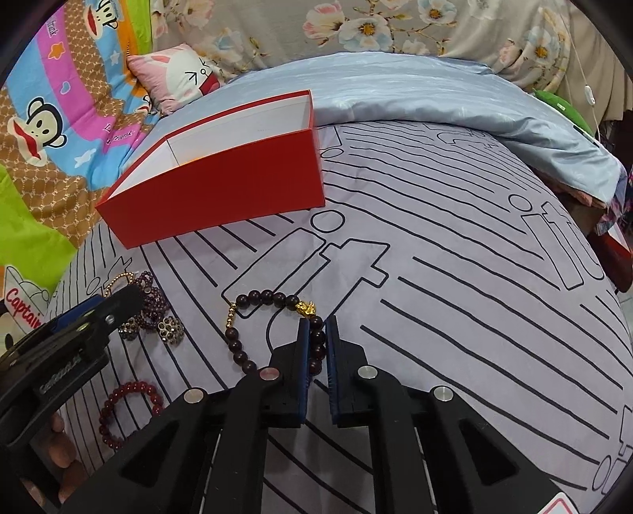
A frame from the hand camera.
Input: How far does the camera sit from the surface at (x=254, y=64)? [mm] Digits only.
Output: 795
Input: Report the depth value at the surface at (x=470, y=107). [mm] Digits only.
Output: 266
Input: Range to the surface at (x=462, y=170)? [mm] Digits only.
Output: 201
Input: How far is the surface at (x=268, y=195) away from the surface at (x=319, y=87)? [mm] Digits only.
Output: 373
